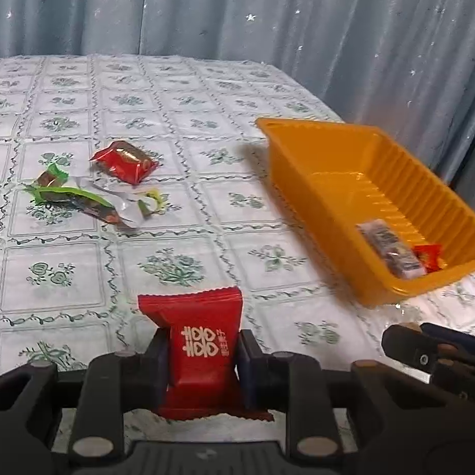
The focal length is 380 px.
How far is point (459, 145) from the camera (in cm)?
117.9
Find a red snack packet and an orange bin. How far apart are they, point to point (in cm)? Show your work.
Red snack packet: pixel (122, 159), depth ≈ 39.3 cm
Orange bin: pixel (342, 175), depth ≈ 50.0 cm
Gap in the image plane ≈ 27.6 cm
Depth gap = 50.0 − 39.3 = 10.7 cm
Total distance = √(gap in the image plane² + depth gap²) = √(27.6² + 10.7²) = 29.6 cm
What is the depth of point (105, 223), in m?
0.351
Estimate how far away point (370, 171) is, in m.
0.506
